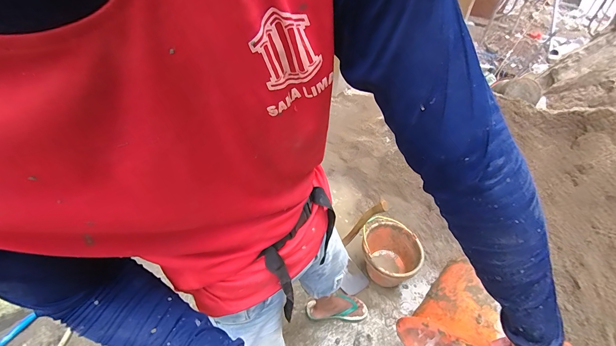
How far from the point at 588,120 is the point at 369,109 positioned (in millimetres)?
1297

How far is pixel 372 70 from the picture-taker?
0.24m

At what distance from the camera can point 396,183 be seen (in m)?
1.79

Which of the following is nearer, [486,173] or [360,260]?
[486,173]

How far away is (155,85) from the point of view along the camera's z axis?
0.620 ft

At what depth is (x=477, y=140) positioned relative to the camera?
247 mm

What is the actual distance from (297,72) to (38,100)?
17.0 centimetres

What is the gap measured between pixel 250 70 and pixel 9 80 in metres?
0.14

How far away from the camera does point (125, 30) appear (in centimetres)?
16.4

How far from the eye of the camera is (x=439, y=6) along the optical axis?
0.21 m

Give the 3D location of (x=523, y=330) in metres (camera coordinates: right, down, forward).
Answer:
(0.238, 0.174, 0.317)

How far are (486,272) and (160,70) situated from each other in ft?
1.19

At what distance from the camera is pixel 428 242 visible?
1535mm

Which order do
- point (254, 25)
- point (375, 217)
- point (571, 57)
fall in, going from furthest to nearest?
point (571, 57)
point (375, 217)
point (254, 25)

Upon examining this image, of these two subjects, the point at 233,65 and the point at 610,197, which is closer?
the point at 233,65

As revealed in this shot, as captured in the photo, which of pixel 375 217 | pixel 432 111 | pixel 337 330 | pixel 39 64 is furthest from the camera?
pixel 375 217

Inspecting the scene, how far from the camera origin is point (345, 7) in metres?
0.21

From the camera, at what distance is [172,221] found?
26.5cm

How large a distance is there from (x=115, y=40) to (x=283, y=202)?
0.26 m

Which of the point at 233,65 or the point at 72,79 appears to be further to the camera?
the point at 233,65

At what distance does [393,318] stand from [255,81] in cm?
132.7

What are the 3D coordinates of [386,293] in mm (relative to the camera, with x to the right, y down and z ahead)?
(373, 573, 1356)

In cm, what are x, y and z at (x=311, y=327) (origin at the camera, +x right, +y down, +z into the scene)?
(1.3, 66.8, 123.3)
